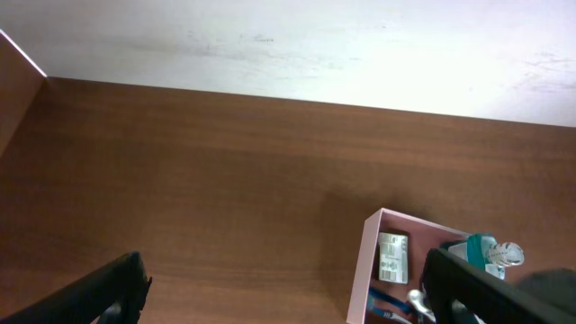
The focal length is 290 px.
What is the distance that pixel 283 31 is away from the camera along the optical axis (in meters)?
0.54

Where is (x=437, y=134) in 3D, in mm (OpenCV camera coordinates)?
(354, -67, 695)

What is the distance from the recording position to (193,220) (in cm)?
56.8

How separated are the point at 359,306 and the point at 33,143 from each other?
730 mm

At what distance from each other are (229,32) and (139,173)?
0.34m

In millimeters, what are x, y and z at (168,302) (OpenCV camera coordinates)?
(-210, 244, 504)

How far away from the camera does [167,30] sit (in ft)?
1.80

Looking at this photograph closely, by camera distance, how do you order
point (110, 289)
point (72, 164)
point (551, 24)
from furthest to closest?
point (72, 164)
point (551, 24)
point (110, 289)

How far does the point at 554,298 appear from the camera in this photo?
0.21 metres

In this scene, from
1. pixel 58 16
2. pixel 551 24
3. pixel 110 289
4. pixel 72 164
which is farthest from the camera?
pixel 72 164

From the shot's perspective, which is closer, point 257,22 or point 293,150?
point 257,22

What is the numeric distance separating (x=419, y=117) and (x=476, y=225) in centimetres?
27.4

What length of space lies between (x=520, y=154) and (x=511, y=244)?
39.0cm

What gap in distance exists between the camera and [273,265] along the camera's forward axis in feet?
1.78

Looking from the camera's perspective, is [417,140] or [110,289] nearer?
[110,289]

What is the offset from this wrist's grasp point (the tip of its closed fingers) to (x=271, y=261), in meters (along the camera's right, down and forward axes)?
(-0.033, 0.151, 0.450)

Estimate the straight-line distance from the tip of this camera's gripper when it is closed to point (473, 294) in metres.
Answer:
0.05

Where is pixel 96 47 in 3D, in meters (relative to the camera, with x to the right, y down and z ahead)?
(-0.402, -0.240, 0.602)

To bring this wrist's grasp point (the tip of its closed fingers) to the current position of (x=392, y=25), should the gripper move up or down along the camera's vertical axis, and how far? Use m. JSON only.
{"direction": "up", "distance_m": 0.271}

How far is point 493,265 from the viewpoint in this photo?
42.5 centimetres

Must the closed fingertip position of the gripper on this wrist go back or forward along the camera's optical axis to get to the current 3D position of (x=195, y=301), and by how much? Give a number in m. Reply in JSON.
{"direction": "forward", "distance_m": 0.413}

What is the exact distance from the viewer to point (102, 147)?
62.3cm

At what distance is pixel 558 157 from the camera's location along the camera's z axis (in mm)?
689

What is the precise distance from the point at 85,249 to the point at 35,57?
45.0 centimetres

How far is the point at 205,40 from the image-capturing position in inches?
22.21

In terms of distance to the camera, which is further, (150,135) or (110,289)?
(150,135)

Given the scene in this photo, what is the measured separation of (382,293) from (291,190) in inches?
10.16
